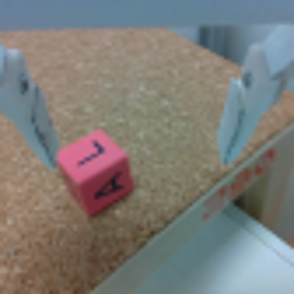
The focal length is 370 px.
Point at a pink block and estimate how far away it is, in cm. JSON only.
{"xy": [92, 169], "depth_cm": 22.3}
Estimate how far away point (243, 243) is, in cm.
34.1
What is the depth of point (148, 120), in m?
0.298
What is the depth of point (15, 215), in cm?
24.8
